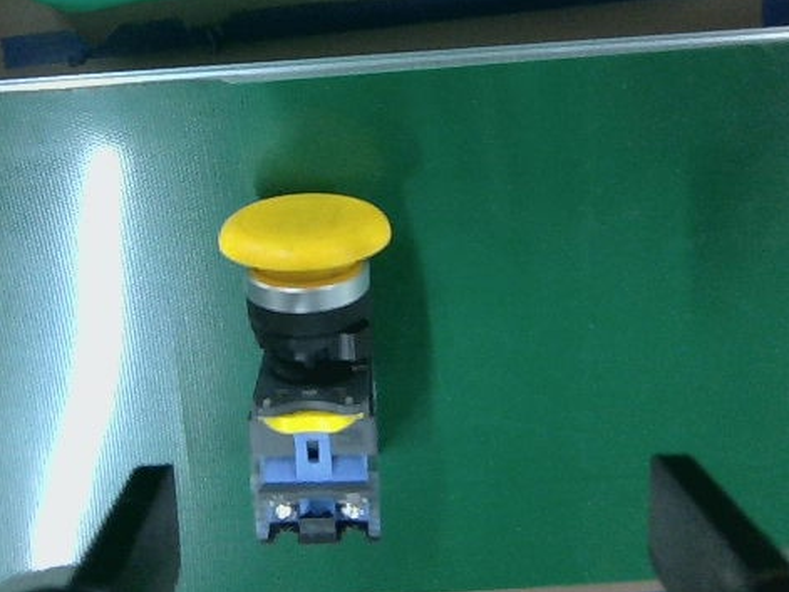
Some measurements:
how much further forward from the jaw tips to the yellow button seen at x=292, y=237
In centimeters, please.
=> 1.8
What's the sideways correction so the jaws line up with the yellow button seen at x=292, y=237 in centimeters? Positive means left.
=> +2.5
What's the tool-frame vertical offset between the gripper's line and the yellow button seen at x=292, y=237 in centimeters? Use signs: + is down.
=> -4.7
